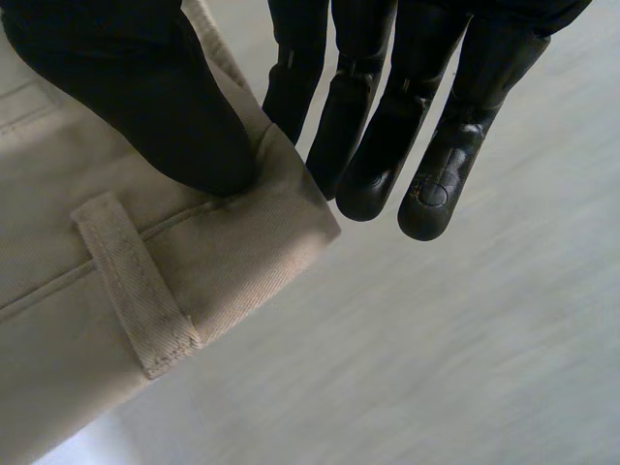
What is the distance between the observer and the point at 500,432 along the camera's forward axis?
509 millimetres

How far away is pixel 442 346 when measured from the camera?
1.728 ft

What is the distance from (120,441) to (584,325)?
0.66 meters

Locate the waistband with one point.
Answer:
(243,263)

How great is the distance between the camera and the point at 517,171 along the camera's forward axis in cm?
55.2

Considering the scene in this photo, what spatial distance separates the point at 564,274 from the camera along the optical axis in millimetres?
531

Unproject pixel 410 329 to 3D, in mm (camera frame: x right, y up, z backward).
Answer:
(145, -140, -532)

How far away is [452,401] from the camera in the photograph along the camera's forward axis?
0.52m

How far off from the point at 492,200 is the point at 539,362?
0.23 m

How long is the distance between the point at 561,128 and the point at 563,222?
0.14 m

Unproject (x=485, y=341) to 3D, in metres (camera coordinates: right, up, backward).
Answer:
(0.248, -0.155, -0.525)

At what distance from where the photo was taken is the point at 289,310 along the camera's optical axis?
54.3 cm

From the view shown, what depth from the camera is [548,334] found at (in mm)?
522

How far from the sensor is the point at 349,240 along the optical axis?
21.67 inches

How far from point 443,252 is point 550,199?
0.574ft
